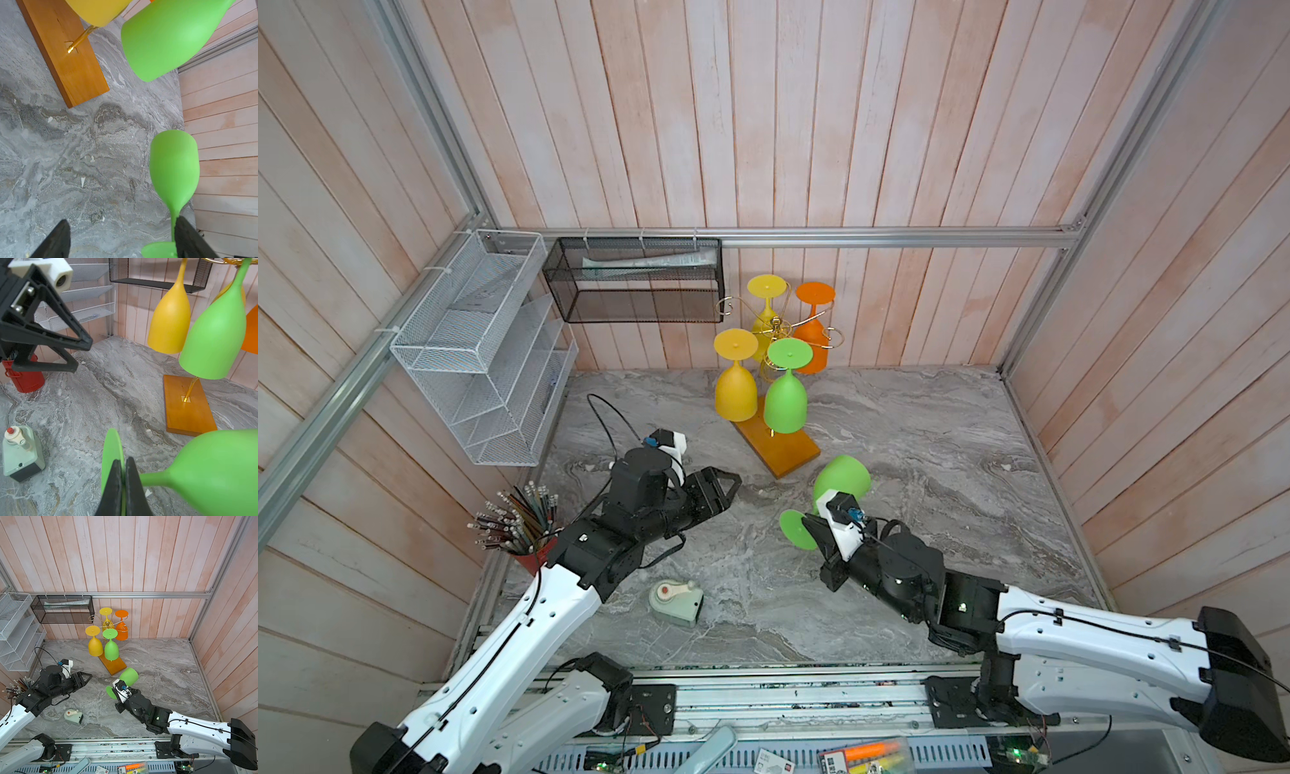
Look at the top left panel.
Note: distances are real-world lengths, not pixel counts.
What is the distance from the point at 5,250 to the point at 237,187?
2.439 ft

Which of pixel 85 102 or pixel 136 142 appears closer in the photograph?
pixel 85 102

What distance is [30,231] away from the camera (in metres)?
0.249

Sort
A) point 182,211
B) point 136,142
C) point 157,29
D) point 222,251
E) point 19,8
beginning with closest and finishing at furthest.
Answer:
point 157,29, point 19,8, point 136,142, point 182,211, point 222,251

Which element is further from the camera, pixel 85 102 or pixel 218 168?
pixel 218 168

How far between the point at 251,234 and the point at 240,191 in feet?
0.460

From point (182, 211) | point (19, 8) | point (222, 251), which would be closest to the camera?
point (19, 8)

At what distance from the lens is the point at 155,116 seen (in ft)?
1.922

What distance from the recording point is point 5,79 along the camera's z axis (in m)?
0.261

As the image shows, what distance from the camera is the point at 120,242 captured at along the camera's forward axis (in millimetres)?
373

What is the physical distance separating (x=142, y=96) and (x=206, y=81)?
406 millimetres

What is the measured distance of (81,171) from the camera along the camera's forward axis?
333mm

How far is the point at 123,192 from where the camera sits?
1.334 ft

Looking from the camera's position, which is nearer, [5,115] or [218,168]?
[5,115]

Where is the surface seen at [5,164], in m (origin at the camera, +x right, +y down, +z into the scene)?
(-0.184, 0.049, 0.240)

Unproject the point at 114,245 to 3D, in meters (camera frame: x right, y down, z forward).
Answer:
(-0.033, 0.237, 0.360)

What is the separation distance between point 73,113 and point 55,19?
17.8 cm

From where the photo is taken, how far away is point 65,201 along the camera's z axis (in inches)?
11.71

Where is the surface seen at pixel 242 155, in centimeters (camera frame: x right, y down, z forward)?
(44.2, 9.7, 66.9)

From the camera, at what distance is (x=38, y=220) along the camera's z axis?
26.0 cm

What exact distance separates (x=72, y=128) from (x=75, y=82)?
8.6 cm

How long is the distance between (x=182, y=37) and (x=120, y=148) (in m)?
0.303

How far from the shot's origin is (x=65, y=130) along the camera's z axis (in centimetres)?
32.1
